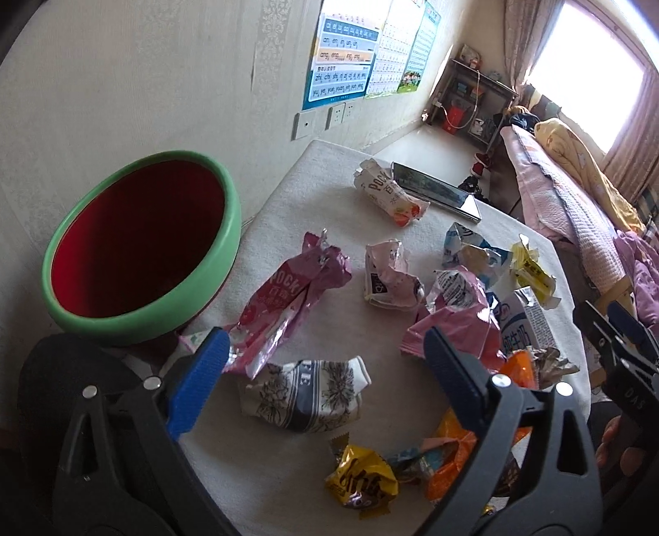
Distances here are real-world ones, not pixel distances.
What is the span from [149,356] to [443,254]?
318 millimetres

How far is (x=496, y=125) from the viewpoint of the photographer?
173.6 centimetres

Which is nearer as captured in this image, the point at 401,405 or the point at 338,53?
the point at 401,405

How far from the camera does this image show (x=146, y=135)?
0.990 ft

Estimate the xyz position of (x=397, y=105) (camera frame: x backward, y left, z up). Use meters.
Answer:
(-1.201, -0.389, 0.920)

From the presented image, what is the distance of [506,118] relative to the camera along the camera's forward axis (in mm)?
1552

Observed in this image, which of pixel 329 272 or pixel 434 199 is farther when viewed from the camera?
pixel 434 199

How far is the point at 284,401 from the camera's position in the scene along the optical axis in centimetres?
13.1

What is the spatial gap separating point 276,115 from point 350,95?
1.235 ft

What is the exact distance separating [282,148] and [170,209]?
0.46m

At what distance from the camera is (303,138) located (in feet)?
2.33

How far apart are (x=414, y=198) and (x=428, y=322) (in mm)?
183

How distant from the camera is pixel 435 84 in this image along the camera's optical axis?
5.164 ft

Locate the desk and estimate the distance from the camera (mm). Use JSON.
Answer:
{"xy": [287, 193], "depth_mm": 295}

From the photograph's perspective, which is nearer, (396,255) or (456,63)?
(396,255)

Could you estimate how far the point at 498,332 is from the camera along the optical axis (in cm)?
14.3

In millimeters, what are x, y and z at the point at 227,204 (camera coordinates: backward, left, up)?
(-218, 94, 58)

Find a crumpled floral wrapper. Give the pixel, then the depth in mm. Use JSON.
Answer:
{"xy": [304, 393], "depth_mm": 136}

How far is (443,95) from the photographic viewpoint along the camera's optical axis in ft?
5.97

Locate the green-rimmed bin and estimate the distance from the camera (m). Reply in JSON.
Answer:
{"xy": [139, 243], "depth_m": 0.312}
